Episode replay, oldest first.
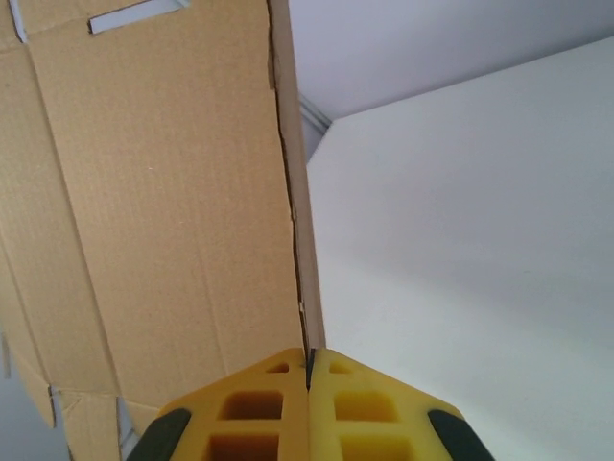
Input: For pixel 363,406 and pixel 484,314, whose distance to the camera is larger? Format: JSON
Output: {"estimate": "pixel 484,314"}
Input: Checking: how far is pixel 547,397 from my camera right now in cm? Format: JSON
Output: {"estimate_cm": 27.0}
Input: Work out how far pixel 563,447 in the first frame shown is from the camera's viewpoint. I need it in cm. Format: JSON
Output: {"estimate_cm": 24.9}
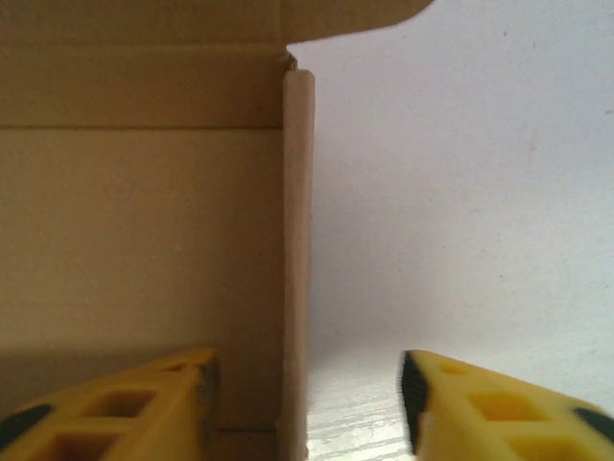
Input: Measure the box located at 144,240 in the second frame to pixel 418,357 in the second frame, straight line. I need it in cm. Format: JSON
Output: {"estimate_cm": 8.9}
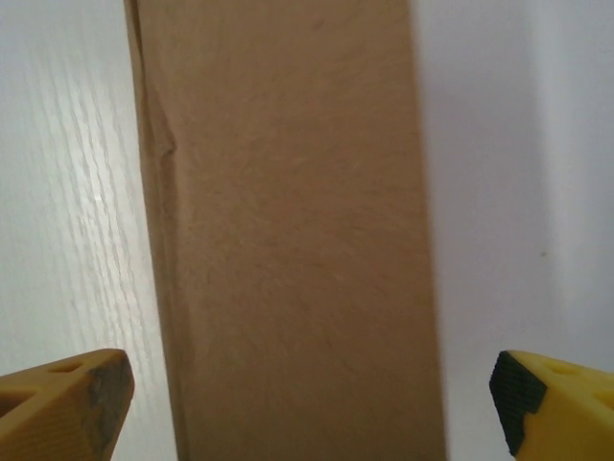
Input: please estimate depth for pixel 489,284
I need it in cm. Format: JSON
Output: {"estimate_cm": 15.7}
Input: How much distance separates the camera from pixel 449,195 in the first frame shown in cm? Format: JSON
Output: {"estimate_cm": 46.2}
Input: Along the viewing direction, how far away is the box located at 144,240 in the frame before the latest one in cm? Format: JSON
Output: {"estimate_cm": 12.0}
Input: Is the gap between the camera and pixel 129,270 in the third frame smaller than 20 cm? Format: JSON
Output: {"estimate": true}
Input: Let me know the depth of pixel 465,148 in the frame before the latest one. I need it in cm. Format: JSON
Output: {"estimate_cm": 12.6}
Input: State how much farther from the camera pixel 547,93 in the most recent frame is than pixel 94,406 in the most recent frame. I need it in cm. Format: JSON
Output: {"estimate_cm": 7.2}
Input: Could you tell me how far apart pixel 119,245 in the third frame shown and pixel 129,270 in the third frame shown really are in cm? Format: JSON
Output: {"estimate_cm": 1.1}
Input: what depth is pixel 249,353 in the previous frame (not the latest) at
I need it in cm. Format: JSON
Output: {"estimate_cm": 11.6}
